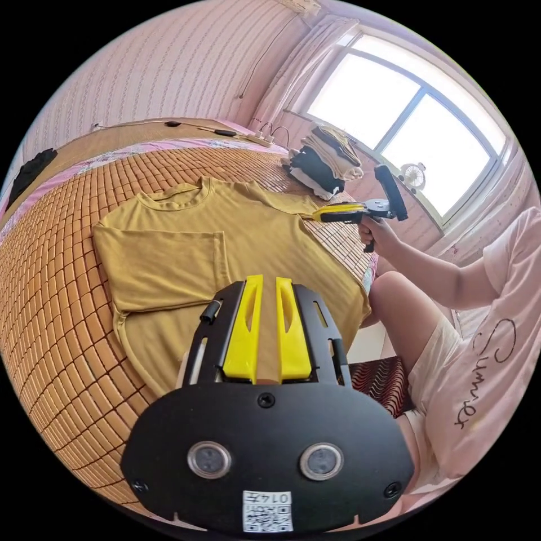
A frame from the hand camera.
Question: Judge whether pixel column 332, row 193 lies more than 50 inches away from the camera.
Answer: No.

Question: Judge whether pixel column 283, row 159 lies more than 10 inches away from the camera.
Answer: Yes.

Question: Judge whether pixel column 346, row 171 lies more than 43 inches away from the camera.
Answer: No.

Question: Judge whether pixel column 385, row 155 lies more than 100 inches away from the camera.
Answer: No.

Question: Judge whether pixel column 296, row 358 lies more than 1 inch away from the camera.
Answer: Yes.

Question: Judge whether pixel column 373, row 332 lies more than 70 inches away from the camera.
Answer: No.

